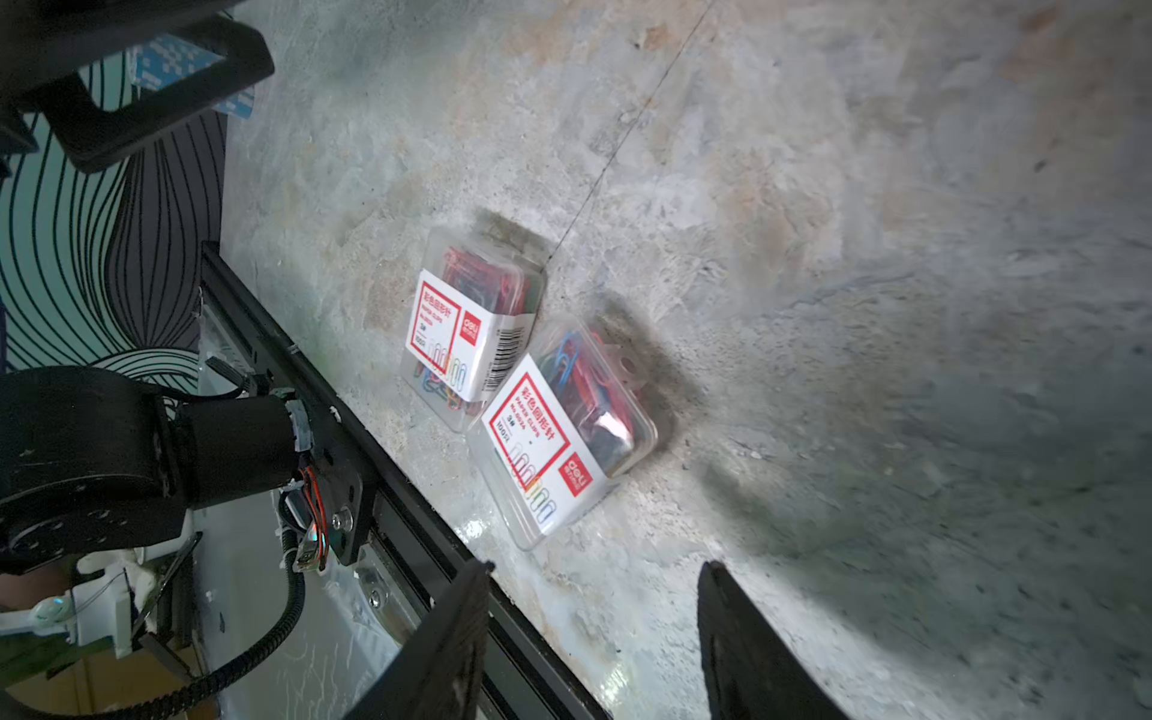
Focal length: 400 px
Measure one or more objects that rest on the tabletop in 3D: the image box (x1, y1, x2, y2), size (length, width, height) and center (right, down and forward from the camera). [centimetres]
1. clear plastic paperclip box: [467, 314, 657, 550]; [6.8, 5.3, 2.5]; [-0.4, 2.4, 14.9] cm

